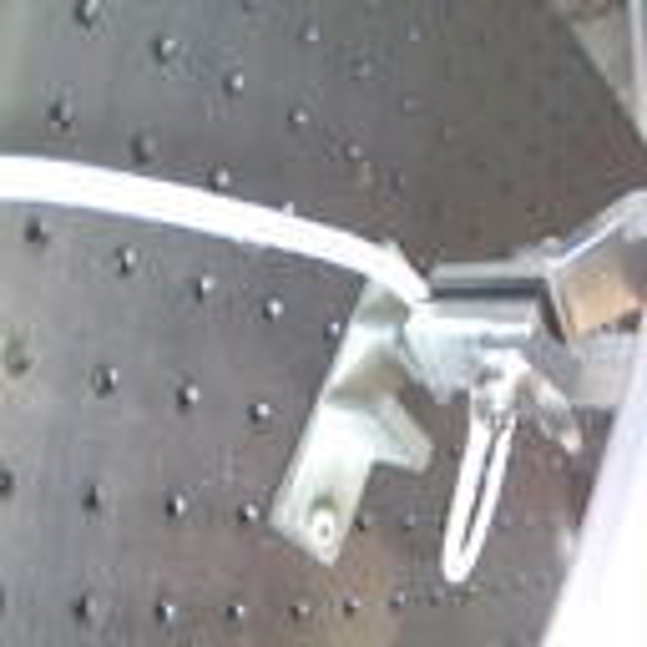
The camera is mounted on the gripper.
[request] Of the two, the spot at pixel (174, 63) and the spot at pixel (341, 27), which one is farther back?
[reply] Between the spot at pixel (174, 63) and the spot at pixel (341, 27), the object deeper in the scene is the spot at pixel (341, 27).
[request] How much larger is the depth of the spot at pixel (366, 326) than that of the spot at pixel (48, 553)? No need to be exact.
[reply] The depth of the spot at pixel (366, 326) exceeds that of the spot at pixel (48, 553) by 6cm.
[request] Given the spot at pixel (442, 250) and the spot at pixel (280, 32), return the one farther from the camera.
[reply] Seen from the camera, of the spot at pixel (442, 250) and the spot at pixel (280, 32) the further one is the spot at pixel (442, 250).
[request] What distance separates the spot at pixel (447, 123) from the spot at pixel (366, 326)? No need to be exact.
[reply] The estimated distance from the spot at pixel (366, 326) to the spot at pixel (447, 123) is 9cm.
[request] Say the depth of the spot at pixel (447, 123). No need to be exact.
[reply] The image puts the spot at pixel (447, 123) at a depth of 22cm.
[request] What's the straight distance from the spot at pixel (48, 553) over to the spot at pixel (442, 250)? No need to be exact.
[reply] The segment joining the spot at pixel (48, 553) and the spot at pixel (442, 250) has a length of 17cm.
